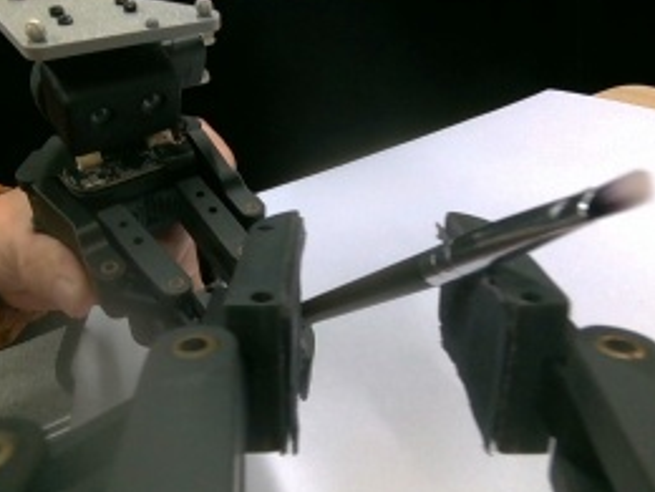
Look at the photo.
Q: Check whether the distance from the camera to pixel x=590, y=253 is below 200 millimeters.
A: No
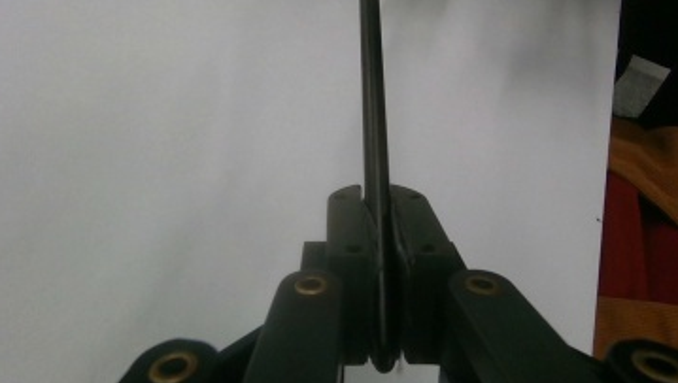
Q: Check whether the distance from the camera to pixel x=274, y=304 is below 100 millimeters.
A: Yes
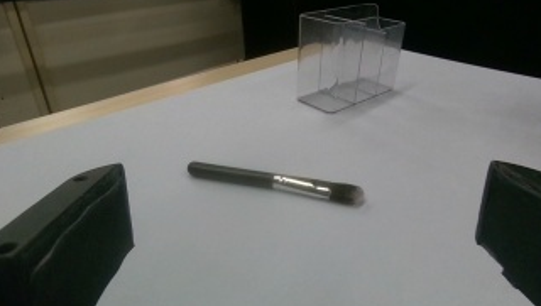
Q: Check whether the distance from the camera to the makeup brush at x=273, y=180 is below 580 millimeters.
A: Yes
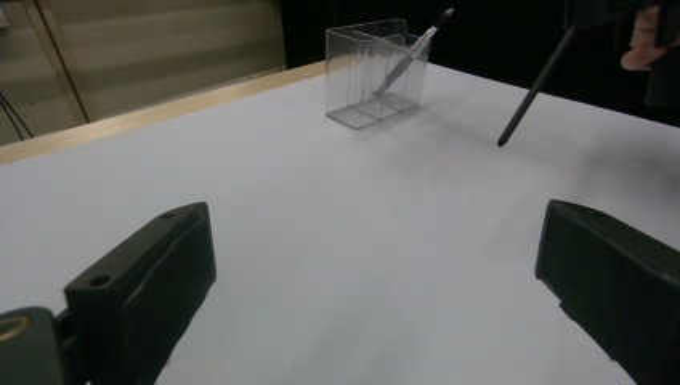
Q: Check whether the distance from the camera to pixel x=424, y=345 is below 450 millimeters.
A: Yes
